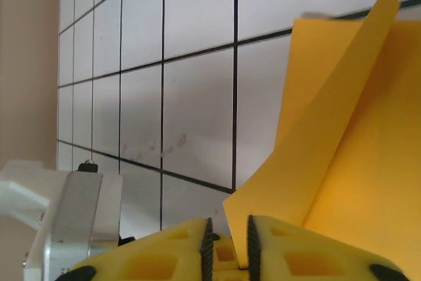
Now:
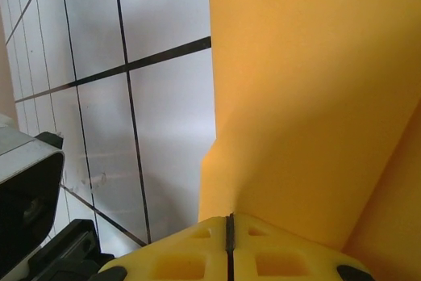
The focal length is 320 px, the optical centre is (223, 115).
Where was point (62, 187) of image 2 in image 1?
[117, 159]
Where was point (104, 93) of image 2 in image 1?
[200, 67]
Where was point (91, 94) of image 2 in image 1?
[182, 69]
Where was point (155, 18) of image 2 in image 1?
[275, 7]
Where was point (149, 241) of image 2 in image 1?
[232, 185]
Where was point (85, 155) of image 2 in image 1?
[161, 121]
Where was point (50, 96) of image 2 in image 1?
[119, 77]
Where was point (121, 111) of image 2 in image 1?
[219, 80]
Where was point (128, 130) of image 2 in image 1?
[225, 95]
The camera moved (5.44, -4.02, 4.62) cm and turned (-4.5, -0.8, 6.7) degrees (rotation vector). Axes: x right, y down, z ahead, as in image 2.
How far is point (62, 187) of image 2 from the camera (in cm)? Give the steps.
Match in image 1: (117, 159)
Lens distortion: small
Corrected for the turn = (117, 159) rotated by (4.5, 0.8, -6.7) degrees = (127, 145)
Shift in x = 127 - 62 = 65 px
Pixels from centre = 127 - 223 = -96 px
Depth = (focal length * move right - pixels from centre * move ahead) / shift = (320 * 5.44 - (-96) * 4.62) / 65 = (1740.8 - (-443.52)) / 65 = 2184.32 / 65 = 33.6 cm
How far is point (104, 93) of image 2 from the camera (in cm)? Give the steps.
Match in image 1: (200, 67)
Lens distortion: small
Corrected for the turn = (200, 67) rotated by (4.5, 0.8, -6.7) degrees = (197, 44)
Shift in x = 197 - 104 = 93 px
Pixels from centre = 197 - 223 = -26 px
Depth = (focal length * move right - pixels from centre * move ahead) / shift = (320 * 5.44 - (-26) * 4.62) / 93 = (1740.8 - (-120.12)) / 93 = 1860.92 / 93 = 20.0 cm
